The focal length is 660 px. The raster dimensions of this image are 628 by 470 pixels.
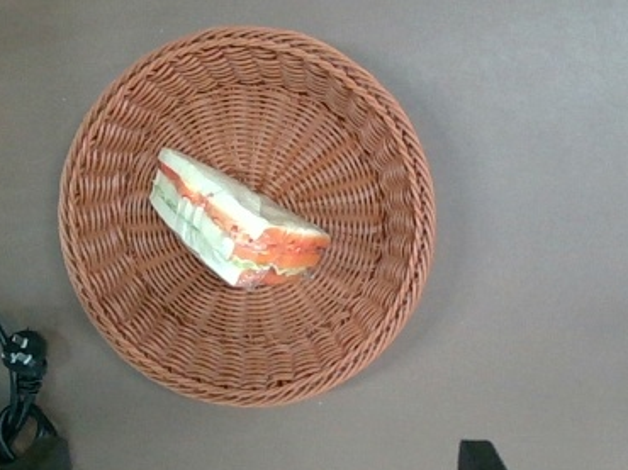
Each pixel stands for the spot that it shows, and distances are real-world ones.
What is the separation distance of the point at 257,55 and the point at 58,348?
315 millimetres

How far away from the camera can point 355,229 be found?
1.782ft

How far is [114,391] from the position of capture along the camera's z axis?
1.937 ft

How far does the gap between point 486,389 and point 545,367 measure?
0.053 m

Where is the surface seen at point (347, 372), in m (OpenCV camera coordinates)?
(0.026, 0.108, 0.517)

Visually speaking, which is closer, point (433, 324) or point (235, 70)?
point (235, 70)

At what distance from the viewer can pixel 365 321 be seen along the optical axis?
1.729 feet

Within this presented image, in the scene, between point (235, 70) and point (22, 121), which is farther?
point (22, 121)

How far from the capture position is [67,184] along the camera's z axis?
51.5cm

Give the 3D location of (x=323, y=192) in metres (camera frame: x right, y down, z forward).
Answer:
(0.008, -0.035, 0.543)

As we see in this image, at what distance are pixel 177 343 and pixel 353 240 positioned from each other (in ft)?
0.560

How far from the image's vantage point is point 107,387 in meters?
0.590

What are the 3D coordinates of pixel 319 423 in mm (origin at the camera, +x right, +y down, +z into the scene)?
(5, 166, 579)

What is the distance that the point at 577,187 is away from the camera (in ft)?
1.768

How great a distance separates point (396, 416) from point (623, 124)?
0.309m

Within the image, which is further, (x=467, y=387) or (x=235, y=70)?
(x=467, y=387)

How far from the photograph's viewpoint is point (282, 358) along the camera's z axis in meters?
0.547

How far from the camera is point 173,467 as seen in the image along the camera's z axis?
0.595 metres

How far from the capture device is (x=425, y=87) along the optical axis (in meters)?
0.540

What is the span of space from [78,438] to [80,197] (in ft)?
0.758

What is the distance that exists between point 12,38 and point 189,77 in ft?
0.553
